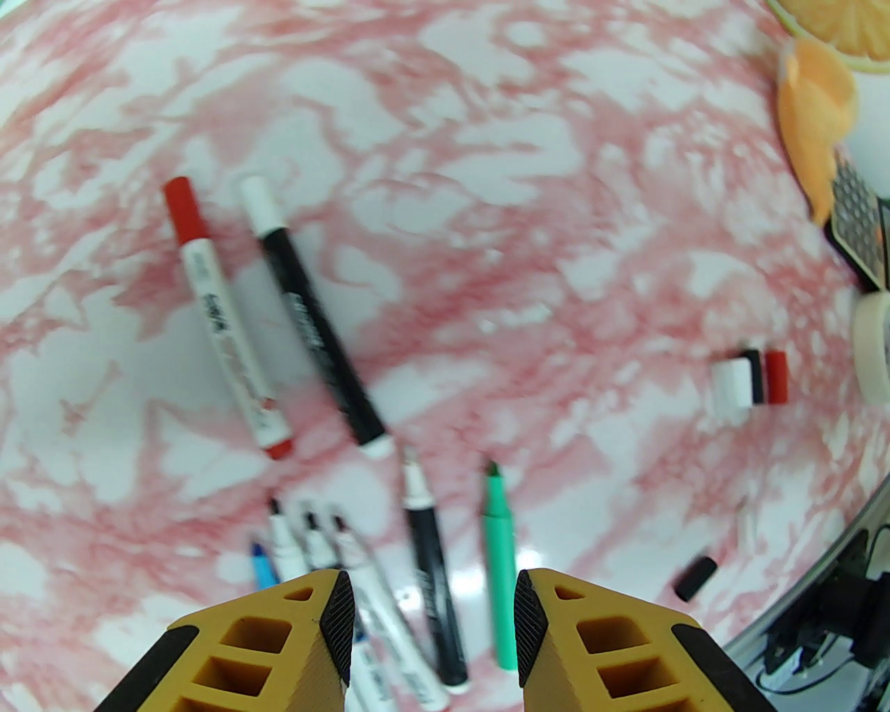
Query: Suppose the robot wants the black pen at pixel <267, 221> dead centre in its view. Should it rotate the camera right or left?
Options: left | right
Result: left
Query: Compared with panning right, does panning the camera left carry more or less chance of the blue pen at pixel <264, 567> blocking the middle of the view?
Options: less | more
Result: more
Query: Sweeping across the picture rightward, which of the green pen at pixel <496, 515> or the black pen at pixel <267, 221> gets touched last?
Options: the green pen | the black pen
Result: the green pen
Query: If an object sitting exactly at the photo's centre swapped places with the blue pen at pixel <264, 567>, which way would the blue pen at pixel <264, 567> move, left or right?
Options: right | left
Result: right
